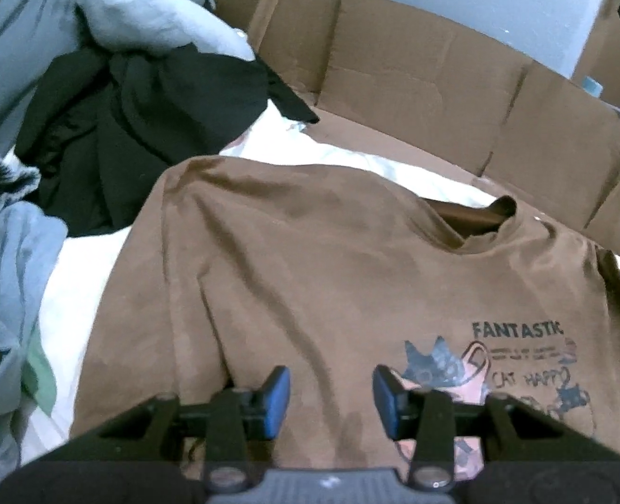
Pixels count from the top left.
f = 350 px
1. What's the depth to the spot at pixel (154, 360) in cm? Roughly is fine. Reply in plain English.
16 cm.
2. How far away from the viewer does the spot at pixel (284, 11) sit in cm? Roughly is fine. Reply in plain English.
42 cm.
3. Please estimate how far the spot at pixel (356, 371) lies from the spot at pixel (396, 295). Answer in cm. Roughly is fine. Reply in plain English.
roughly 7 cm
